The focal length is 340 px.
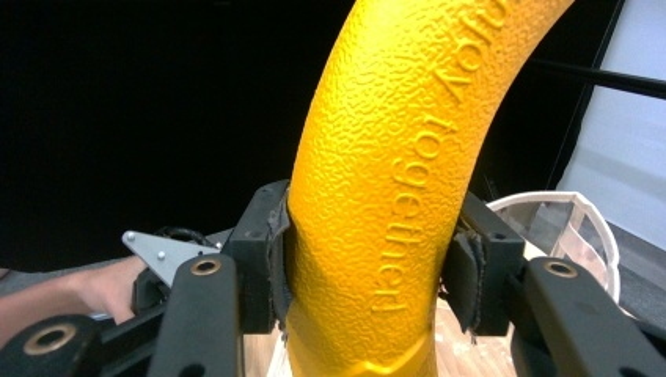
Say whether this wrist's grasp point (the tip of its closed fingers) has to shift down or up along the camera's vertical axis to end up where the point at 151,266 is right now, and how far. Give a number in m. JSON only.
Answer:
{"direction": "down", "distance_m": 0.056}

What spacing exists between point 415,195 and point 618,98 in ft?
5.961

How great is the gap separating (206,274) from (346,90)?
4.7 centimetres

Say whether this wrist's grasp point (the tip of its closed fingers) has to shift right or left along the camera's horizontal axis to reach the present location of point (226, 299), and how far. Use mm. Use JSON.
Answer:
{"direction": "left", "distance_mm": 28}

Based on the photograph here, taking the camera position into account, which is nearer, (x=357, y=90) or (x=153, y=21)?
(x=357, y=90)

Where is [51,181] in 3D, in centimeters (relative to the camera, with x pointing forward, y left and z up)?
(106.2, 88.3, 2.1)

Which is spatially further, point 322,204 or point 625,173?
point 625,173

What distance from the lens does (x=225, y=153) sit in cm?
120.4

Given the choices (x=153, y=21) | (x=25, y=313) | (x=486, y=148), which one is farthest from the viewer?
(x=486, y=148)

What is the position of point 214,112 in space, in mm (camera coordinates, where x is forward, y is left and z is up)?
(1117, 386, 249)

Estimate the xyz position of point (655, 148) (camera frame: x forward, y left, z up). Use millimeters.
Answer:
(1360, -1295, 159)

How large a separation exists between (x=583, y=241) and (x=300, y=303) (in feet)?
1.119

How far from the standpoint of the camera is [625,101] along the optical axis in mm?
1390

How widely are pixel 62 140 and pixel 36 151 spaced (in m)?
0.078

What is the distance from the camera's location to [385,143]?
0.230 ft

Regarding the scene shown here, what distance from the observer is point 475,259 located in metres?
0.076

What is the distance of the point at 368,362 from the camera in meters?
0.083

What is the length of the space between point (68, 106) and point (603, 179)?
82.10 inches

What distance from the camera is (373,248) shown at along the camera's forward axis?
7.5cm

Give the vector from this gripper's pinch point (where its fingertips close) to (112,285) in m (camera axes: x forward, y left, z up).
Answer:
(0.212, 0.219, -0.086)

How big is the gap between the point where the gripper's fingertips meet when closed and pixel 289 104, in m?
1.124

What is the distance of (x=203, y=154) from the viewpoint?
1179 millimetres

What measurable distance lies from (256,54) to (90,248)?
93.4 cm

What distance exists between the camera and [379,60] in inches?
2.67

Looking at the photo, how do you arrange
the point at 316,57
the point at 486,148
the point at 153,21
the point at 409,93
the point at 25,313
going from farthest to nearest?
the point at 486,148 > the point at 316,57 > the point at 153,21 > the point at 25,313 > the point at 409,93

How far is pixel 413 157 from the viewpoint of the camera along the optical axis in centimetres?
7.1
